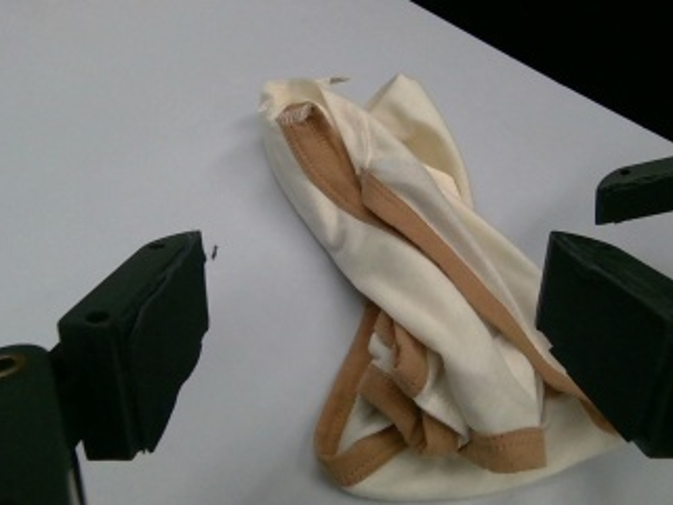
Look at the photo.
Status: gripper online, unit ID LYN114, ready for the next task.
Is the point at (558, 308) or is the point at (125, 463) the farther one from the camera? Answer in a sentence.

Depth comparison of the point at (558, 308) and the point at (125, 463): the farther is the point at (125, 463).

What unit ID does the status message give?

The unit ID is LYN114.

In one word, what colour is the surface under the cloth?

White

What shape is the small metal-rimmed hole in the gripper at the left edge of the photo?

Round

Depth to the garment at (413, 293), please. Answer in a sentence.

The z-distance from the camera to the garment at (413, 293) is 6.7 inches.

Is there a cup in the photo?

No, there is no cup in the photo.

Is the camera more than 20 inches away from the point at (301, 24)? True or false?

False.

